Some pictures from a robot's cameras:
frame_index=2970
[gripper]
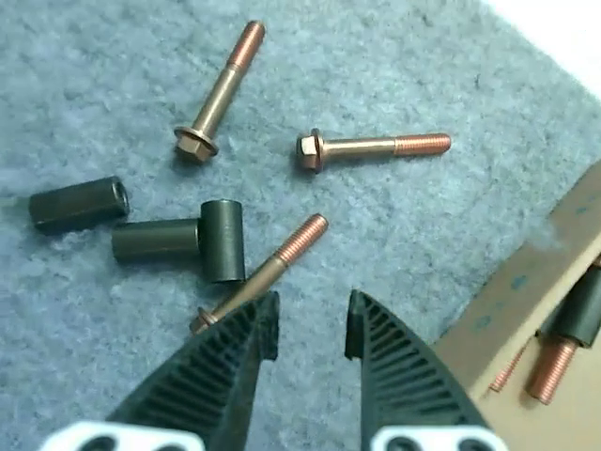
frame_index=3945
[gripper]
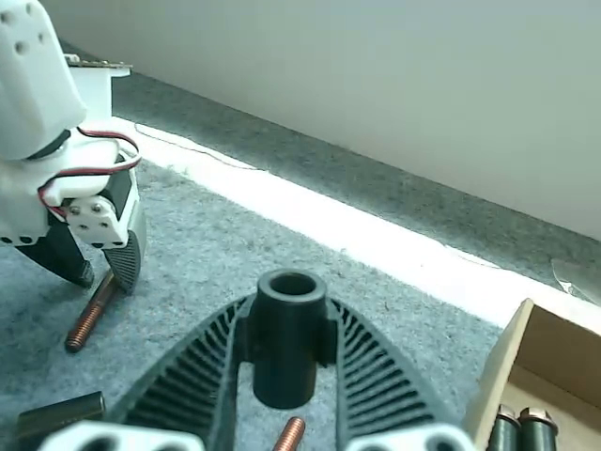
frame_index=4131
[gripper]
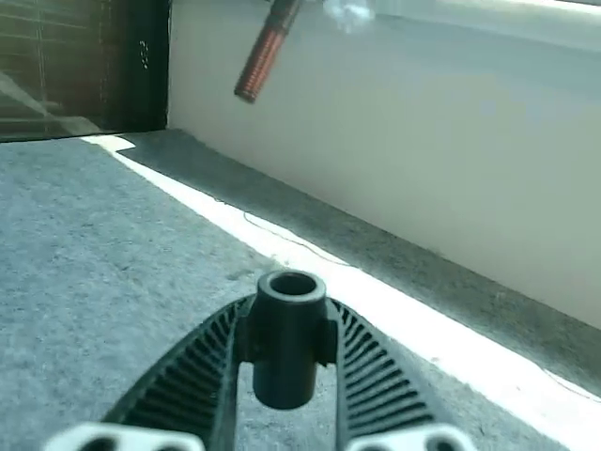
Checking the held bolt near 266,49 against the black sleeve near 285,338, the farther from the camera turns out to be the held bolt.
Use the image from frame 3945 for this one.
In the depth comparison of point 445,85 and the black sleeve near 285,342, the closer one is the black sleeve near 285,342.
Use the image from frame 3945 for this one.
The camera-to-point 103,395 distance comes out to 21.9 cm.
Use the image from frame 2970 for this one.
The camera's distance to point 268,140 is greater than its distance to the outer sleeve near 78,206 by 3.0 cm.
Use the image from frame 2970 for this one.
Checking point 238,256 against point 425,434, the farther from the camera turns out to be point 238,256.
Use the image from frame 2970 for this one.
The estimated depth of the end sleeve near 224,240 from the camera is 17.8 cm.
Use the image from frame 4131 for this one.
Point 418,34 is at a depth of 46.3 cm.
